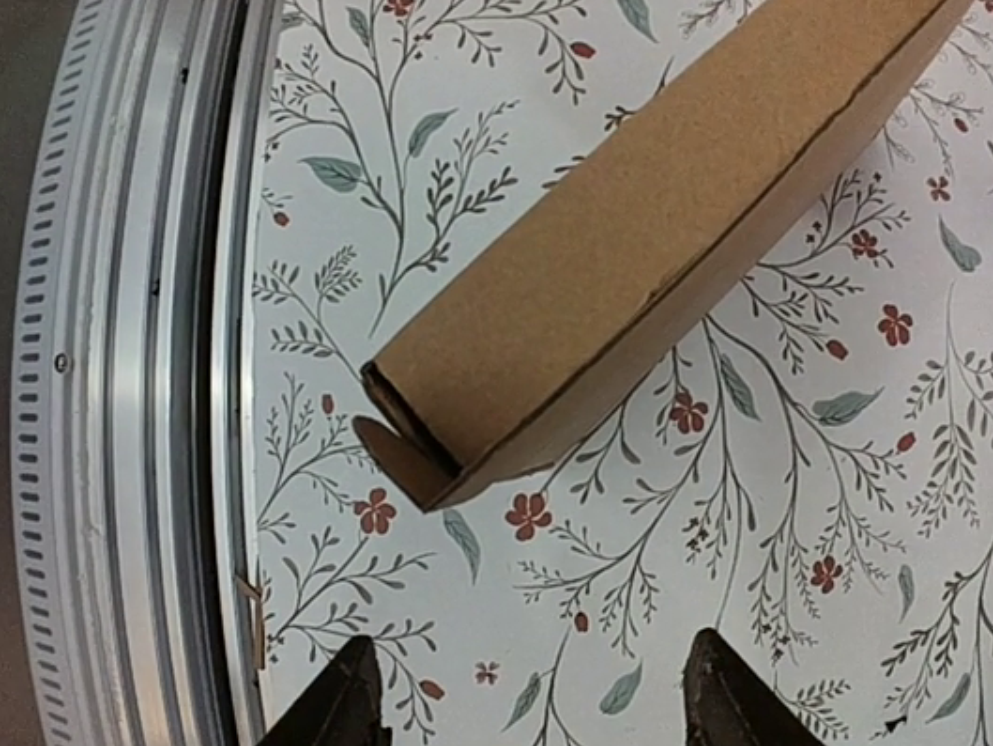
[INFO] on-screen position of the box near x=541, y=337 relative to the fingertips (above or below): above
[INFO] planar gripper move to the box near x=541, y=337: 0 centimetres to the right, 4 centimetres up
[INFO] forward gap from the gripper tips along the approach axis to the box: 5 centimetres
